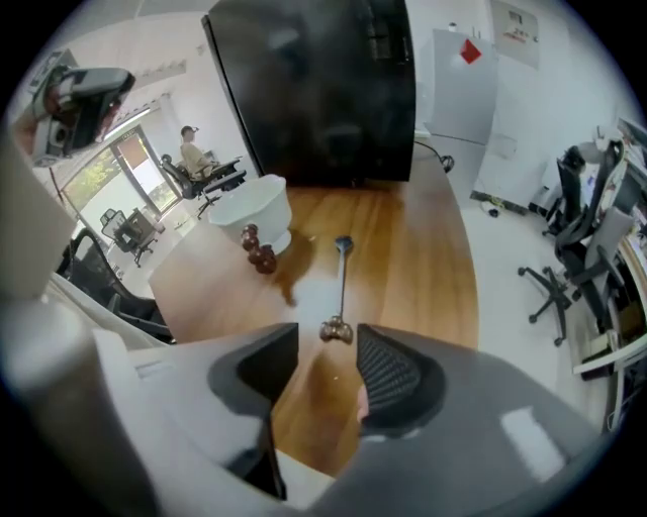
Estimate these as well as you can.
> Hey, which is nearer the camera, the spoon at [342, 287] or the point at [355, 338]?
point at [355, 338]
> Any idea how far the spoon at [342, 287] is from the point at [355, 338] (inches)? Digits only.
2.2
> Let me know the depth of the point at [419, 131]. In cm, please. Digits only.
55.8
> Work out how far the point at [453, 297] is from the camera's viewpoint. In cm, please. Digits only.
12.7
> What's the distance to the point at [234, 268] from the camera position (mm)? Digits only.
213
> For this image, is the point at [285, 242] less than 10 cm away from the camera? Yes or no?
no
